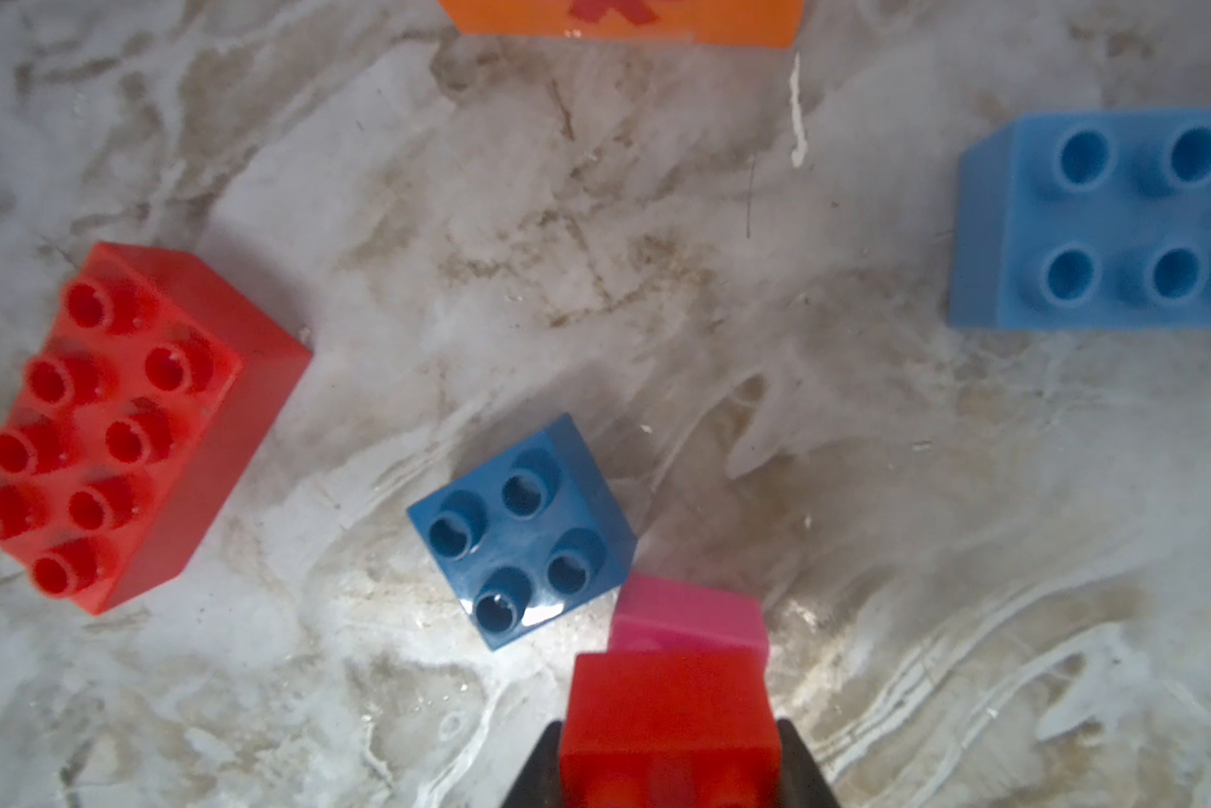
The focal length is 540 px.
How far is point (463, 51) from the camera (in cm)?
10.5
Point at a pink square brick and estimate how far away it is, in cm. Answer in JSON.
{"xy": [670, 617], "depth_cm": 10.8}
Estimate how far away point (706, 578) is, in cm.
12.3
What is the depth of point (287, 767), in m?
0.14
